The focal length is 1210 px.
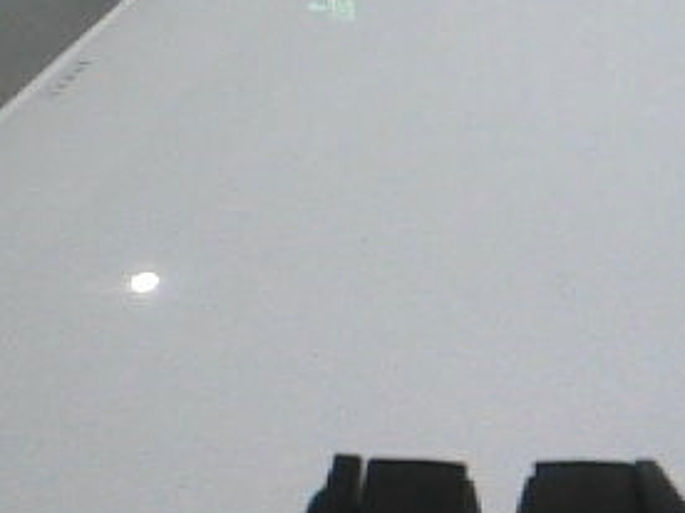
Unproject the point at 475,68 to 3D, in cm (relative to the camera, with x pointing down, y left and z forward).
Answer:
(-9.1, -6.4, 58.2)

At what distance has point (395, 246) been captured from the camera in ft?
1.495

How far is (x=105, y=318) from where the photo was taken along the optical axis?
0.439 meters

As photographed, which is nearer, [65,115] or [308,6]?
[65,115]

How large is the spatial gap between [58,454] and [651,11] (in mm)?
387

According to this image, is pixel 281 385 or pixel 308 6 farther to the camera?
pixel 308 6

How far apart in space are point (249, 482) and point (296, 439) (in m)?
0.021

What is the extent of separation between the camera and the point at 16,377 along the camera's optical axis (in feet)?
1.372

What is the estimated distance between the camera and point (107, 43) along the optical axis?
61.1 centimetres

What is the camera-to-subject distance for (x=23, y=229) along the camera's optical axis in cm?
48.2

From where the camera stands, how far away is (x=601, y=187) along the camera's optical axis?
0.476 meters

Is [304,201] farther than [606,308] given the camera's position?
Yes

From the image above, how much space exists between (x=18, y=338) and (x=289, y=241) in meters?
0.101

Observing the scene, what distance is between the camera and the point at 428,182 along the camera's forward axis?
1.620 feet

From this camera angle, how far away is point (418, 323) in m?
0.413

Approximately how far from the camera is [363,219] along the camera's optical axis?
47.5 cm

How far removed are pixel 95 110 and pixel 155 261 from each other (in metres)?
0.112

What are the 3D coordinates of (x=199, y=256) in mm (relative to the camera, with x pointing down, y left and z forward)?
(0, 53, 464)

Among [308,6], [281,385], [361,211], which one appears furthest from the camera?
[308,6]

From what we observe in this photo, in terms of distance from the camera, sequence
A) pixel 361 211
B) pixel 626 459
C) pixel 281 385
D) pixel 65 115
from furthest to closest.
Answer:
pixel 65 115 > pixel 361 211 > pixel 281 385 > pixel 626 459

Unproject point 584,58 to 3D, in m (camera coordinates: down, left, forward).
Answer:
(-0.096, -0.116, 0.577)

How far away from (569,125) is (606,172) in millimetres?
46

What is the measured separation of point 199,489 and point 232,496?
0.011 meters
